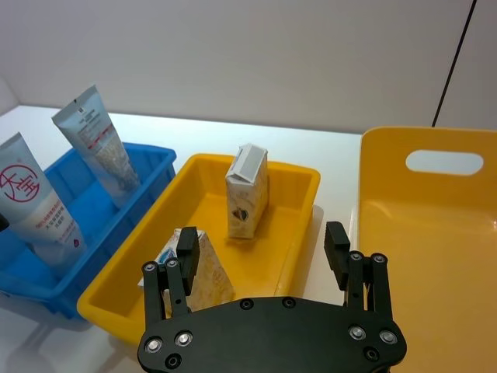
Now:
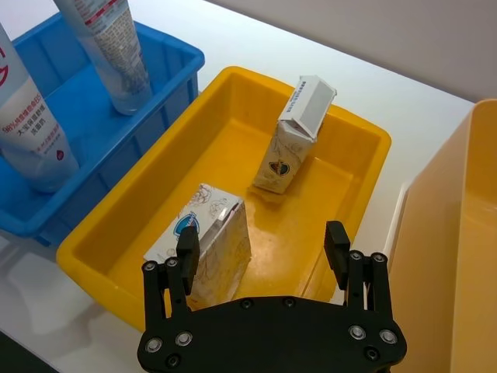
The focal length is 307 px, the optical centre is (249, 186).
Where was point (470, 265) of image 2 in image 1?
[422, 258]
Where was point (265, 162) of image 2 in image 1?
[230, 213]
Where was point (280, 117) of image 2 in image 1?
[226, 175]
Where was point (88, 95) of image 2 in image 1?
[95, 202]
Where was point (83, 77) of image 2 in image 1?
[90, 190]
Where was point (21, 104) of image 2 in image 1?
[48, 207]
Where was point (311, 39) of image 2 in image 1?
[261, 124]
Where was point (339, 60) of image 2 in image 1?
[285, 133]
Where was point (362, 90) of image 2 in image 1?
[307, 150]
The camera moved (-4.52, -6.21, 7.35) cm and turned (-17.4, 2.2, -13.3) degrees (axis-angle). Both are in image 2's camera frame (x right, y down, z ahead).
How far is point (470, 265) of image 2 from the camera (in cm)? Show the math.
Match in image 1: (422, 258)
Lens distortion: small
With the camera's turn undone = (422, 258) rotated by (17.4, -2.2, 13.3) degrees = (391, 198)
Disparity in x = 391 − 470 = -79 px
Pixels from centre = 391 − 249 = 142 px
Depth = (focal length × move right − pixels from centre × move ahead) ÷ disparity = (307 × (-4.52) − 142 × 7.35) ÷ (-79) = (-1387.64 − 1043.7) ÷ (-79) = -2431.34 ÷ (-79) = 30.8 cm
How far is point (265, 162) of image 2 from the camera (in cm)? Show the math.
Match in image 1: (230, 213)
Lens distortion: small
With the camera's turn undone = (230, 213) rotated by (17.4, -2.2, 13.3) degrees = (223, 113)
Disparity in y = 113 − 162 = -49 px
Pixels from centre = 113 − 186 = -73 px
Depth = (focal length × move down − pixels from centre × move ahead) ÷ disparity = (307 × (-6.21) − (-73) × 7.35) ÷ (-49) = (-1906.47 − (-536.55)) ÷ (-49) = -1369.92 ÷ (-49) = 28.0 cm
